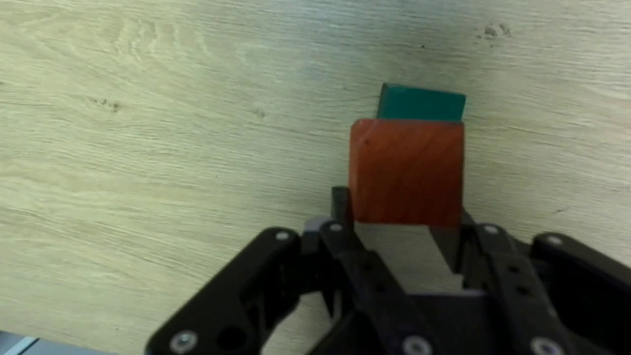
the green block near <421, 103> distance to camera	9 in.
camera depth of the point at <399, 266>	12 in.
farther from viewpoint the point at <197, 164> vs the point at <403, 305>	The point at <197, 164>.
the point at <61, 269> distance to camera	14 in.
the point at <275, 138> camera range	12 in.
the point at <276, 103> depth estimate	11 in.
